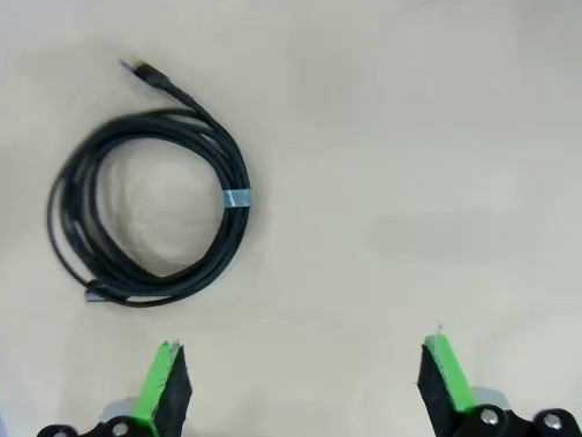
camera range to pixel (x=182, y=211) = 27 cm
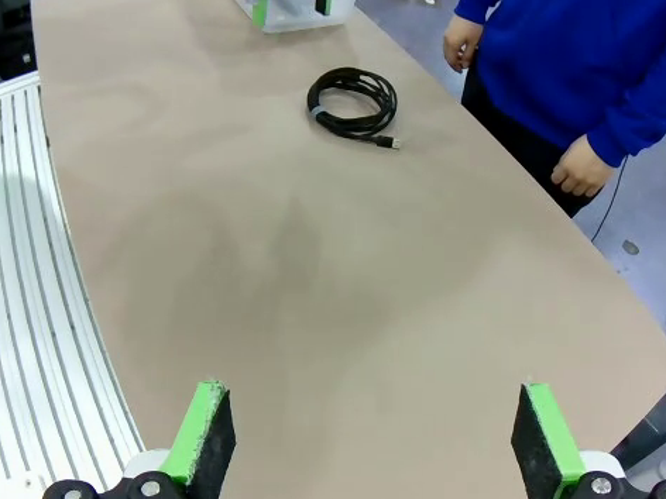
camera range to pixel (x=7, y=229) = 70 cm
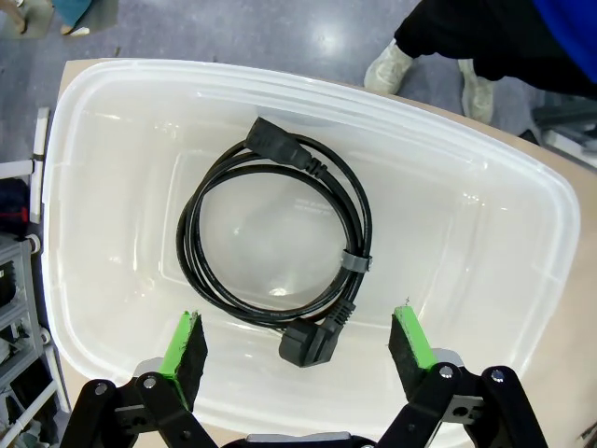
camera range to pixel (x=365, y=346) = 31 cm
